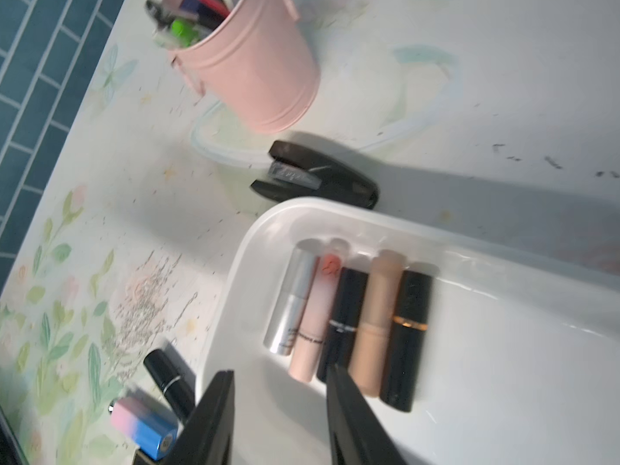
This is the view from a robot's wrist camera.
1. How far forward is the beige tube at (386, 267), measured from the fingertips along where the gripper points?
roughly 9.8 cm
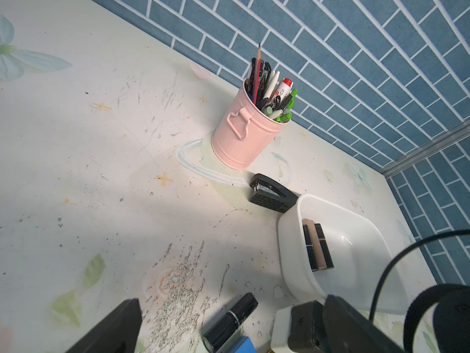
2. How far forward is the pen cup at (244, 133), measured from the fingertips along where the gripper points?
roughly 24.9 cm
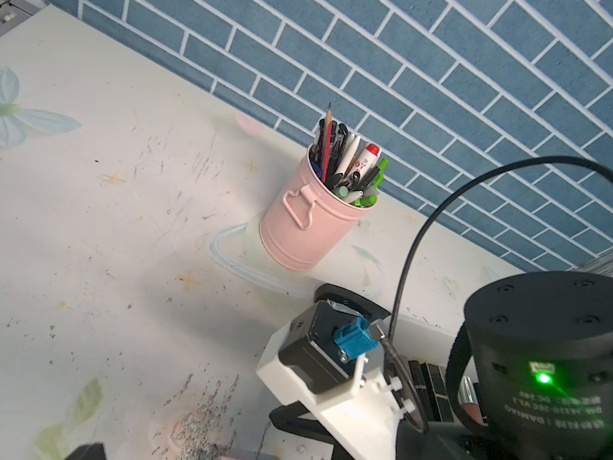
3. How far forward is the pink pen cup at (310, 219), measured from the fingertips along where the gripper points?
roughly 27.0 cm
